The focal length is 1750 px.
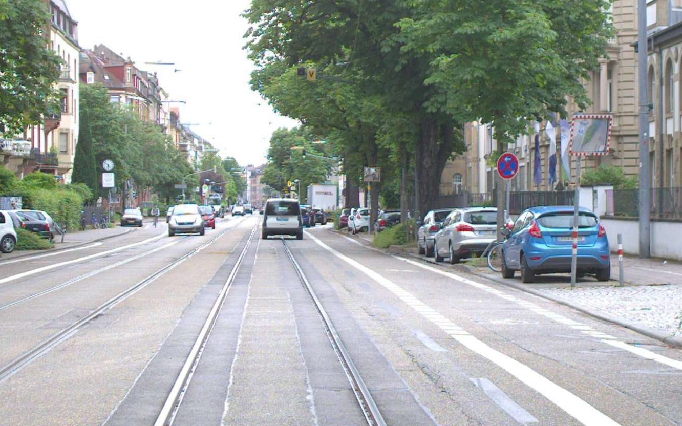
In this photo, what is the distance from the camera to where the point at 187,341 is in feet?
61.9

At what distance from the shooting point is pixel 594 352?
18597 mm

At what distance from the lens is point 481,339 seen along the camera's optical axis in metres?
19.9

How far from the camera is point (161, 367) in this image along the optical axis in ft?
51.7

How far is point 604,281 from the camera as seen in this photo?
32716mm

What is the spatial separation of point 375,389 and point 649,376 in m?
2.96

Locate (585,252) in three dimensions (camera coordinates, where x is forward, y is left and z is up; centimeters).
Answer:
(3115, -433, -69)

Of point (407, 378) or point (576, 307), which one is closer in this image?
point (407, 378)

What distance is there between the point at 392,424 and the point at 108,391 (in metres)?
3.03

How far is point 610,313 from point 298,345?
8.22m

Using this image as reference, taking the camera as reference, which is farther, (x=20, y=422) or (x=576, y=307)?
(x=576, y=307)

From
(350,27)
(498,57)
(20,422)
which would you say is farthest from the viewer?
(350,27)

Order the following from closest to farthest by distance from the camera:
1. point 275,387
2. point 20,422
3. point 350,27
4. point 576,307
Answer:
1. point 20,422
2. point 275,387
3. point 576,307
4. point 350,27

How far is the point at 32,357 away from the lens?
17007 millimetres

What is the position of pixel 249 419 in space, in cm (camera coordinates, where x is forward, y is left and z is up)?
(1218, 64, -143)

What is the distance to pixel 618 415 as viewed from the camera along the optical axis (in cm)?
1262

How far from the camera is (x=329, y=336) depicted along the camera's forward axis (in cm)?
1952

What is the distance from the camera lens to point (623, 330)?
22.3m

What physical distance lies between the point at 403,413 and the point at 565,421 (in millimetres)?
1183

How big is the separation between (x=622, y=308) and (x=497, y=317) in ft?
11.1

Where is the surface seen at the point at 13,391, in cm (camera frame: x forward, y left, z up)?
(1387, 260, -141)

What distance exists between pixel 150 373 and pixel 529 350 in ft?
15.9

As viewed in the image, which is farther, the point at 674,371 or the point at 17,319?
the point at 17,319
